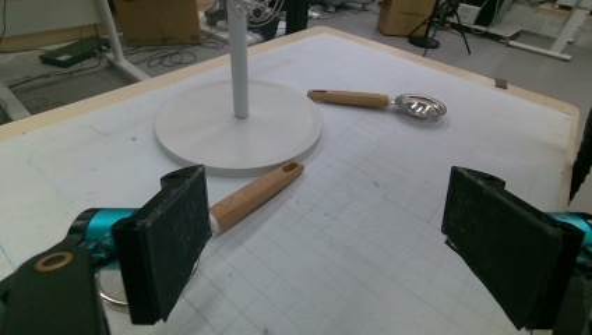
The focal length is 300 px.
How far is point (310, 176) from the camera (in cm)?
32.8
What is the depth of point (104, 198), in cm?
28.2
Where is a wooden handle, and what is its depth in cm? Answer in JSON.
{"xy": [245, 200], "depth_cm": 26.7}
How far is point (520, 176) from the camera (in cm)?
36.0
